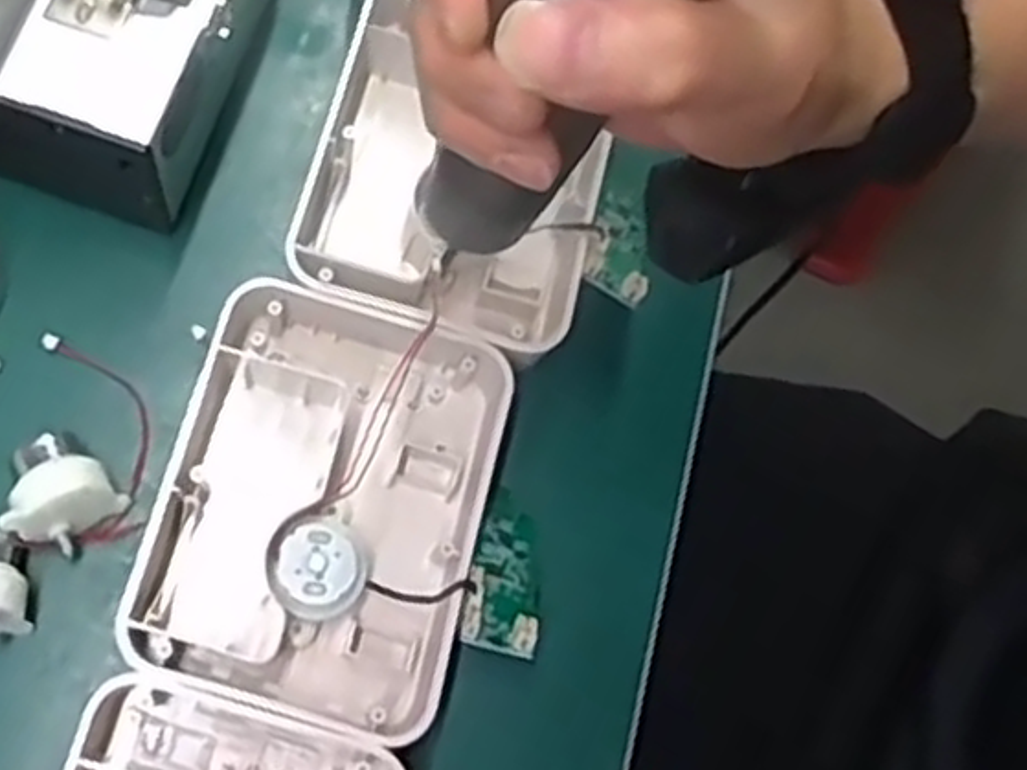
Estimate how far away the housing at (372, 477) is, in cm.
39.7
